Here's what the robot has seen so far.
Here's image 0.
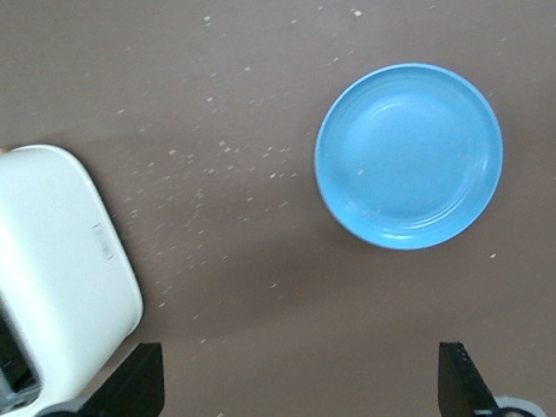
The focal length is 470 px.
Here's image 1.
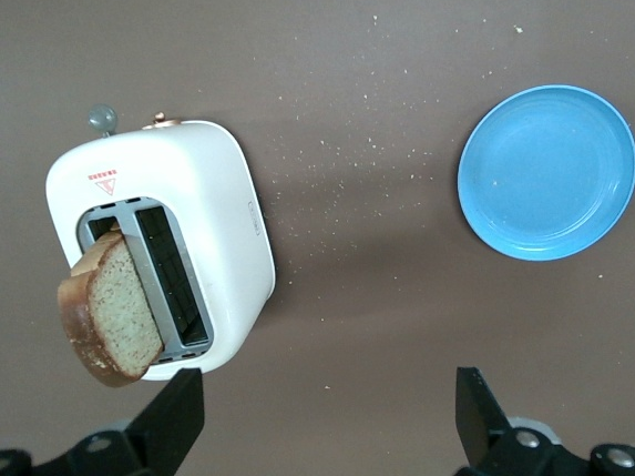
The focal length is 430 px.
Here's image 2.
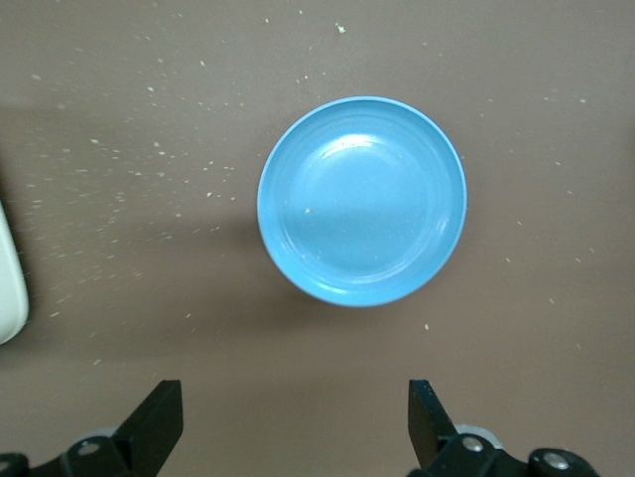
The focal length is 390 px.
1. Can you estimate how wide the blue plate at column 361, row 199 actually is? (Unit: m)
Maybe 0.199 m.
